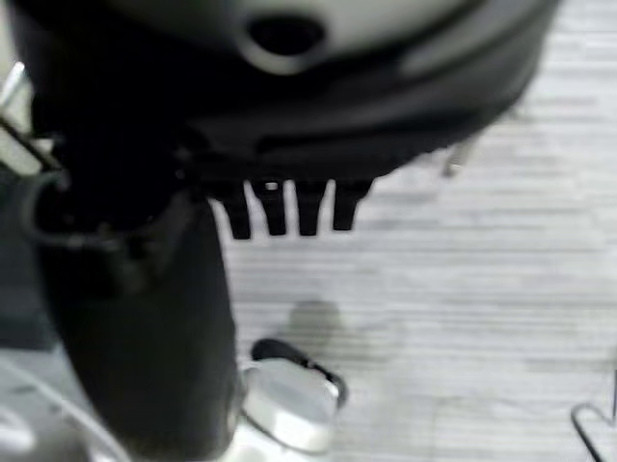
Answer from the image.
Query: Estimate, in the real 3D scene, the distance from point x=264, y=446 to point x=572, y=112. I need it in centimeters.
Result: 84.8
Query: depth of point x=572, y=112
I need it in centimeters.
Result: 62.6
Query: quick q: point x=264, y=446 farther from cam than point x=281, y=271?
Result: no
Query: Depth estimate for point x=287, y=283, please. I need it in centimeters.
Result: 57.8
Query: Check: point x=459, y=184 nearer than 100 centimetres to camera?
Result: yes
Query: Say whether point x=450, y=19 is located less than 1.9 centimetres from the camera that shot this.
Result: no
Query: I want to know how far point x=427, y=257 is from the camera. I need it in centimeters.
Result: 56.0
